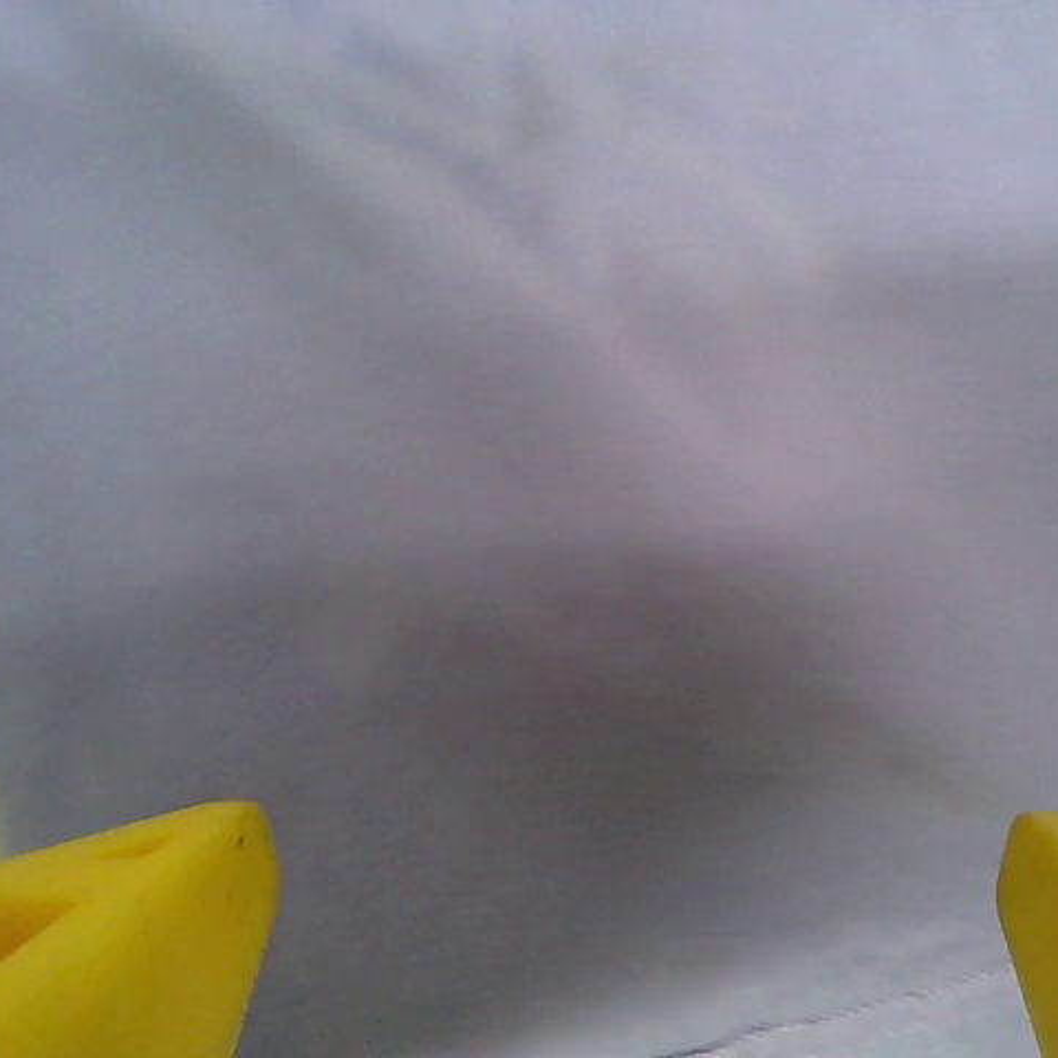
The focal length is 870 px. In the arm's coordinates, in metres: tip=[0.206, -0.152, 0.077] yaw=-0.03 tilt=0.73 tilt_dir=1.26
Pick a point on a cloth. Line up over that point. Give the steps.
Cloth: at (653, 463)
Spot straight below the gripper: (549, 812)
Gap right in the picture ~ 0.019 m
Gap up in the picture ~ 0.066 m
Picture right, in the arm's axes = (cos(yaw), sin(yaw)) = (cos(-0.03), sin(-0.03)) = (1.000, -0.030)
Picture up, in the arm's axes = (-sin(yaw), cos(yaw)) = (0.030, 1.000)
Move = gap right * picture right + gap up * picture up = 0.019 * (1.000, -0.030) + 0.066 * (0.030, 1.000) = (0.021, 0.065) m
New position = tip + move = (0.206, -0.152) + (0.021, 0.065) = (0.227, -0.087) m
Distance to move = sqrt(0.021**2 + 0.065**2) = 0.068 m
Lined up before the move (within 0.02 m)? 0.068 >= 0.02, so no
